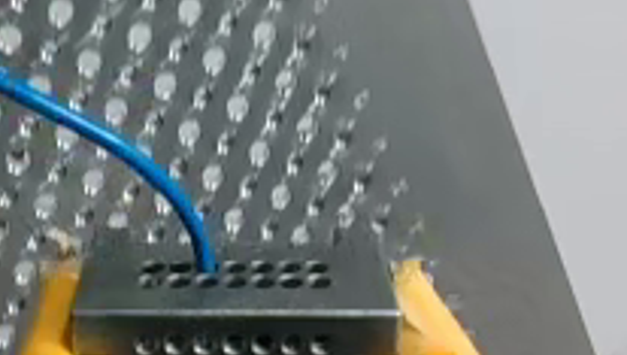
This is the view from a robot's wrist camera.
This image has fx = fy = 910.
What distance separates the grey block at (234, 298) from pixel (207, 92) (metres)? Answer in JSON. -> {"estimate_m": 0.224}
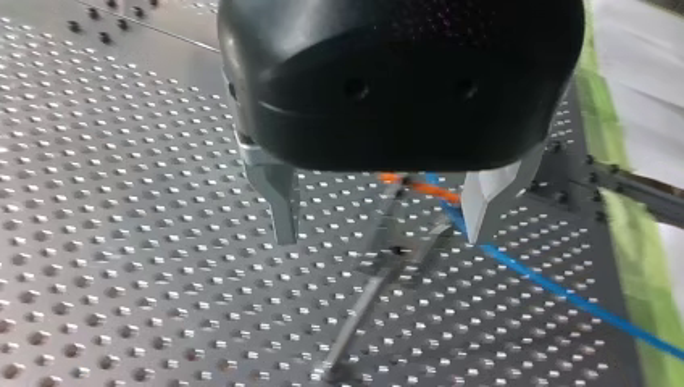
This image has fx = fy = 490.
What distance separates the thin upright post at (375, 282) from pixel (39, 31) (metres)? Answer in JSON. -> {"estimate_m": 0.407}
